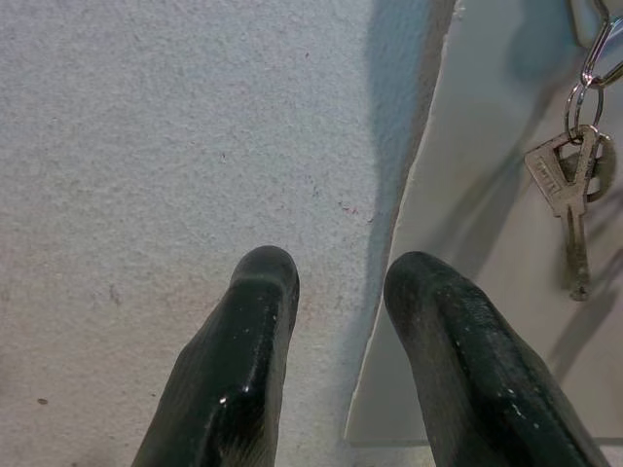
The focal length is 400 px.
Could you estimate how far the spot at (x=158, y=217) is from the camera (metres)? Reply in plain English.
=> Seen from the camera, the spot at (x=158, y=217) lies at a depth of 0.143 m.
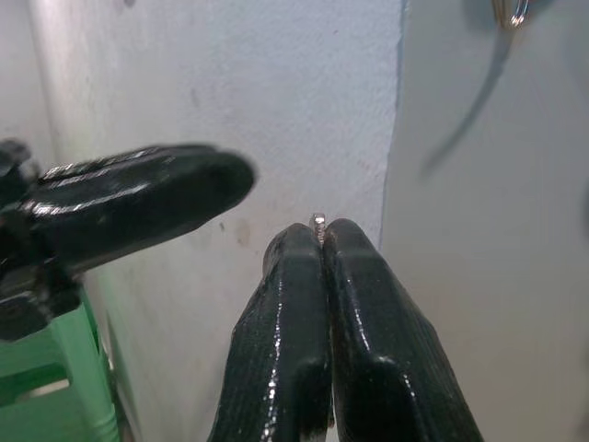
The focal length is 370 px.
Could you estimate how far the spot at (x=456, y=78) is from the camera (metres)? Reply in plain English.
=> Seen from the camera, the spot at (x=456, y=78) lies at a depth of 0.126 m.
